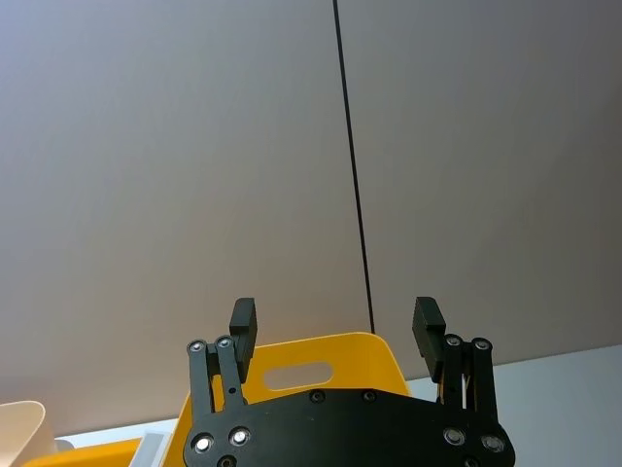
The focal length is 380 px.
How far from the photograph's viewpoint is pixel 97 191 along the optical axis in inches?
16.05

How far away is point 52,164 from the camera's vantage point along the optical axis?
1.300 ft

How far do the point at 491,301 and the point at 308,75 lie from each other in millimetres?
344

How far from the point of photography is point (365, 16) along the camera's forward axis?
364 millimetres

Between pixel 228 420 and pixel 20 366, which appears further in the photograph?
pixel 20 366

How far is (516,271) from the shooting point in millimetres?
462

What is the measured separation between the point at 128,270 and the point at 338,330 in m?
0.260

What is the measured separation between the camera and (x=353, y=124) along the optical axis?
0.397 meters

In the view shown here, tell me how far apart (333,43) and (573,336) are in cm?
46.9

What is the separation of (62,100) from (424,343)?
409 millimetres

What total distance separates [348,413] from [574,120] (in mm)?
432

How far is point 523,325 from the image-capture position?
1.597 feet

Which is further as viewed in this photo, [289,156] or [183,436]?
[289,156]

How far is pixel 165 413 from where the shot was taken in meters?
0.503

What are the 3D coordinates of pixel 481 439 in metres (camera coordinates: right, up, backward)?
(0.047, -0.058, -0.106)

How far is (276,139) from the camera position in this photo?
399 mm

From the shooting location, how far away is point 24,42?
1.176ft

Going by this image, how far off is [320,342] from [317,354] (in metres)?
0.014

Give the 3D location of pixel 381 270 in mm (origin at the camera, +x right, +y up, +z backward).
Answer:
(81, -44, -454)

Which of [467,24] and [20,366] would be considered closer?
[467,24]

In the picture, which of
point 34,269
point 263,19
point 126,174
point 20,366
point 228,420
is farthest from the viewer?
point 20,366

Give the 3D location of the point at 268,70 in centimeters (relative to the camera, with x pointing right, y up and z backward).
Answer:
(-4.4, 16.1, -37.6)

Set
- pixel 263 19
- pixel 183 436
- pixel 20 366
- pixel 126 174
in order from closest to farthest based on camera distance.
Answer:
1. pixel 183 436
2. pixel 263 19
3. pixel 126 174
4. pixel 20 366
